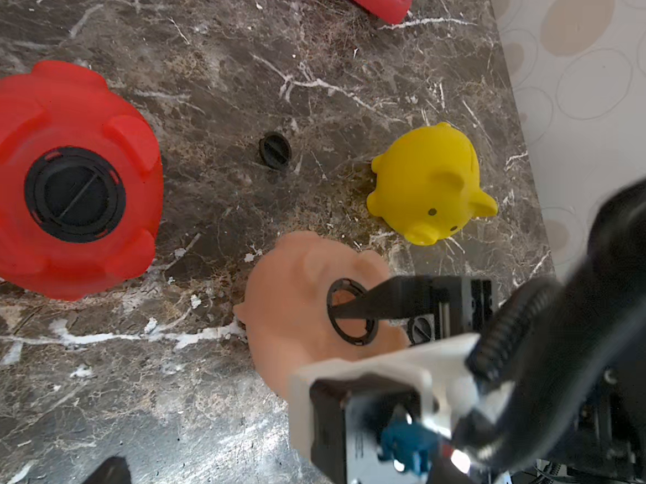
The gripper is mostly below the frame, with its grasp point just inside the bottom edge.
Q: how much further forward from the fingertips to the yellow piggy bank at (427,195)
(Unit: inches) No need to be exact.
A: Around 11 in forward.
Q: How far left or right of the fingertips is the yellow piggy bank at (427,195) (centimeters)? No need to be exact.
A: Just about 15 cm to the right.
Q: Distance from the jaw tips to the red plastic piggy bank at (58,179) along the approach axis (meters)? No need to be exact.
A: Roughly 0.12 m.
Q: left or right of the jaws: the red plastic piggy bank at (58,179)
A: Pretty sure it's left.
